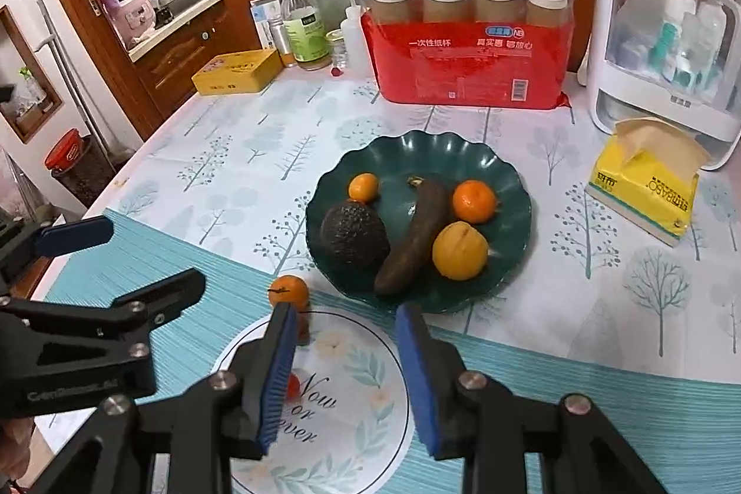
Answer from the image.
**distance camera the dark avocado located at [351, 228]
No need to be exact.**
334 millimetres

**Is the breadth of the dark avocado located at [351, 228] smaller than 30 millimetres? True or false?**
false

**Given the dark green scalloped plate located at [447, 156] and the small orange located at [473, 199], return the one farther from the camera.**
the dark green scalloped plate

